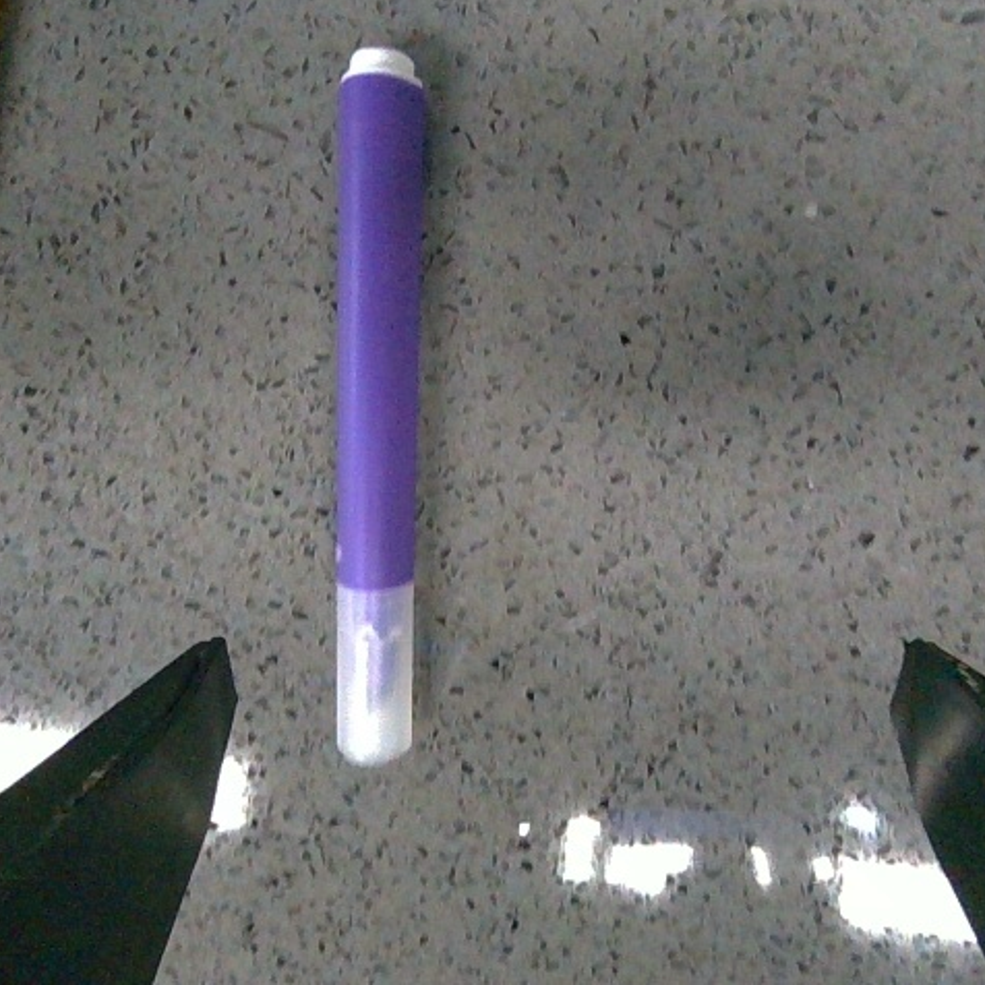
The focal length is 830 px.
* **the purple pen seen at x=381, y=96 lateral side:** left
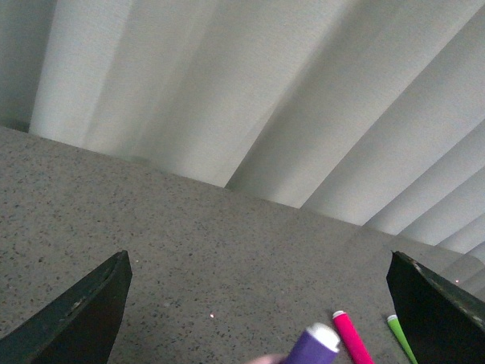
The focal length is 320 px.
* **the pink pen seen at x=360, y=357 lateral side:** right
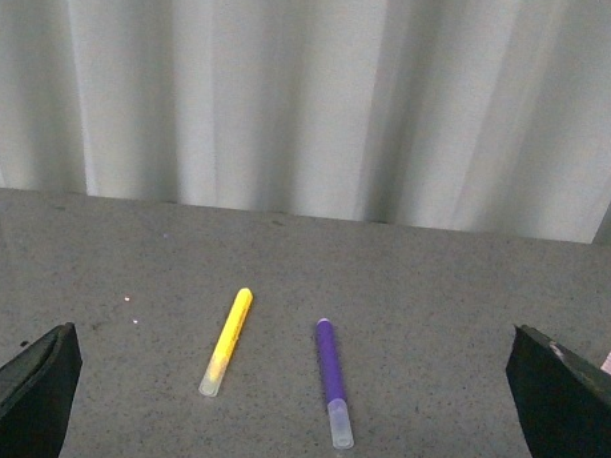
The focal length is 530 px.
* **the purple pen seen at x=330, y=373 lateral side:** right
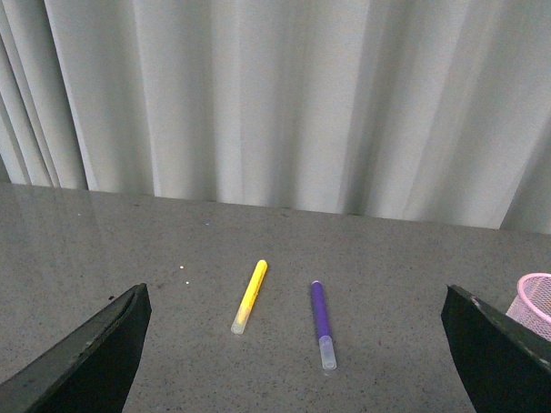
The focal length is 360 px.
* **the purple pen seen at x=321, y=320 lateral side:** right
